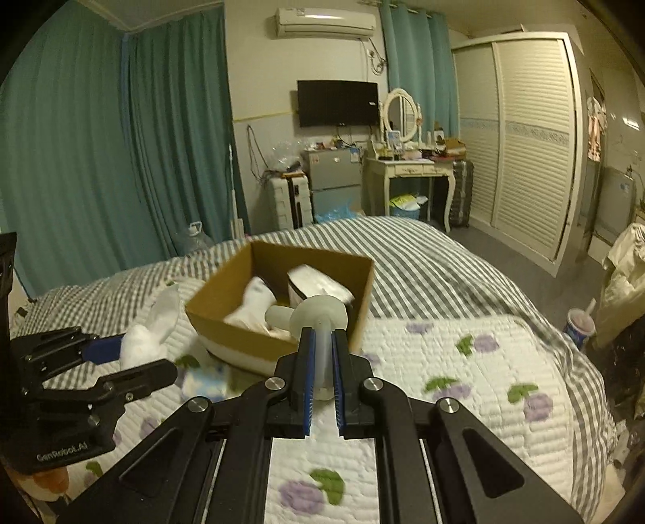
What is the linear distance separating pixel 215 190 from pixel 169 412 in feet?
6.892

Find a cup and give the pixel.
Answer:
[579,327]

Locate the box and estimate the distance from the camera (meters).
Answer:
(242, 338), 0.269 meters

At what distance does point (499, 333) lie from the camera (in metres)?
0.320

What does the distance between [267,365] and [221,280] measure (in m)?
0.154

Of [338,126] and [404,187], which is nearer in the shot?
[338,126]

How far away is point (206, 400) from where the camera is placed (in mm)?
65

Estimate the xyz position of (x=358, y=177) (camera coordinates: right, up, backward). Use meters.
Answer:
(0.293, 0.731, -1.860)

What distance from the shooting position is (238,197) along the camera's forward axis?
204.0 cm

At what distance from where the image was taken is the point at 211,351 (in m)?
0.322

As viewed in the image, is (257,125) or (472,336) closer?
(472,336)

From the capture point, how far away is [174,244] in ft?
6.775

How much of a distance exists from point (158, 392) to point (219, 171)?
6.772ft

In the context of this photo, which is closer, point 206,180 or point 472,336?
point 472,336

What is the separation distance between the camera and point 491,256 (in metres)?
1.735

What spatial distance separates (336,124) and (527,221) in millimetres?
1886

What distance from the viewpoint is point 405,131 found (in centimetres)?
201.1

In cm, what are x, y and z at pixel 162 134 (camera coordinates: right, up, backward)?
(-138.1, 118.2, -159.5)

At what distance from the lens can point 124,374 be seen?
0.314ft
